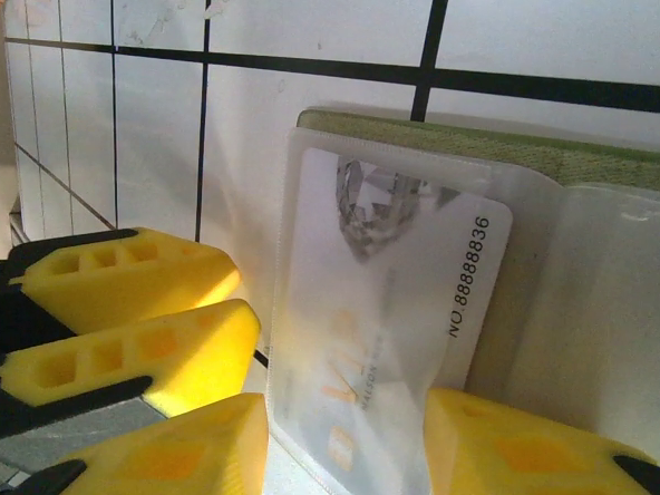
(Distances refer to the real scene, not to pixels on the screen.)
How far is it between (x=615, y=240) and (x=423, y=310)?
0.122ft

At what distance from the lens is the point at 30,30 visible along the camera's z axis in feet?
1.157

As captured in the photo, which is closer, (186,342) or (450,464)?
(450,464)

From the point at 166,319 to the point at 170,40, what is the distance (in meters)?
0.122

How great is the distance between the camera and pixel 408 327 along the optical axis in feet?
0.309

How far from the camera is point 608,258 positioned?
6.9 centimetres

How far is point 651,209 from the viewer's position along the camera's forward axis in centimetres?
6.5

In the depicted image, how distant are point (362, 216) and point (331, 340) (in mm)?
34

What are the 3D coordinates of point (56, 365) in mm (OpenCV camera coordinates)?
(-70, 30, 112)

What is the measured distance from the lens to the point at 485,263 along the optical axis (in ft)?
0.262

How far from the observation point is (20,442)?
0.311 feet

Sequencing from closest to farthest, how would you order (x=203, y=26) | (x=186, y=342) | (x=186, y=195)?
(x=186, y=342) < (x=203, y=26) < (x=186, y=195)

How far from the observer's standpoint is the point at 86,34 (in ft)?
0.839

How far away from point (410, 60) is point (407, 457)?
90mm

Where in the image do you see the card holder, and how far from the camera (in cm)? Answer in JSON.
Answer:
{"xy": [514, 153], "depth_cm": 8.1}

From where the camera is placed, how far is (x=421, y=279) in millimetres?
90

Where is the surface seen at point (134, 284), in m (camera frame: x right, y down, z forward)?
(-0.063, 0.012, 0.142)

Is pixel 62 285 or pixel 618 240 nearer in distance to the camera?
pixel 618 240
